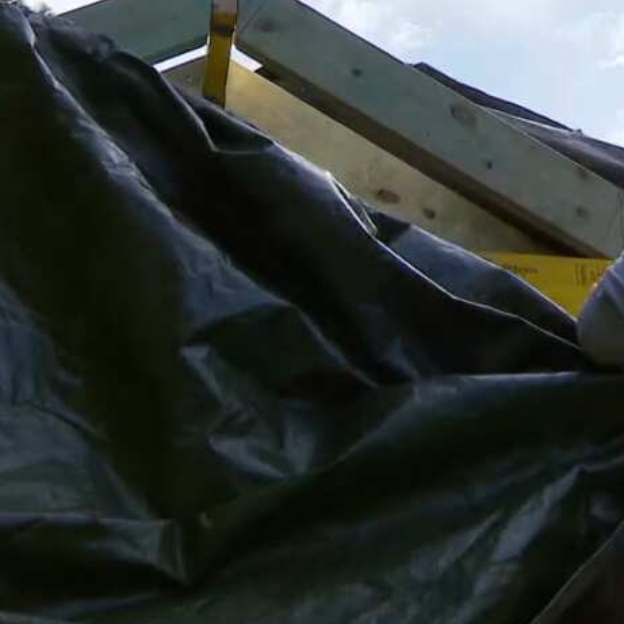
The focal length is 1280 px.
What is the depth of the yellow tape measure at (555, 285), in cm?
258.2
